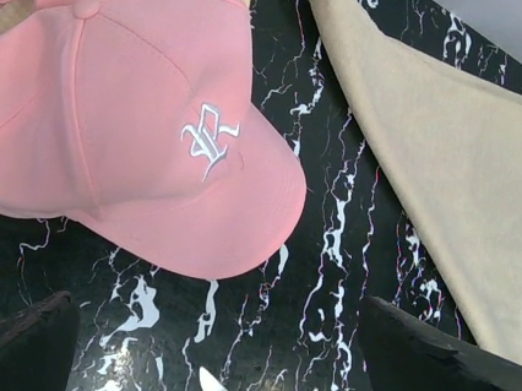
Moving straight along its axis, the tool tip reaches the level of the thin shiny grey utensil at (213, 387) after 7.6 cm.
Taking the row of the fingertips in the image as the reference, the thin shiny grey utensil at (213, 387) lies below it.
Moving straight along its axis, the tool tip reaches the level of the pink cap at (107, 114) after 13.5 cm.
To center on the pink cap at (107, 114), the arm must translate left.
